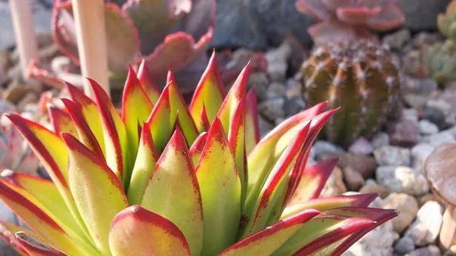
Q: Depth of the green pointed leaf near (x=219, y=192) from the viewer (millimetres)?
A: 343 mm.
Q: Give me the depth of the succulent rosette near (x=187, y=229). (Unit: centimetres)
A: 33.8 cm.
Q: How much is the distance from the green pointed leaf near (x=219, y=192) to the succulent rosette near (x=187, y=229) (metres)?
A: 0.017 m.
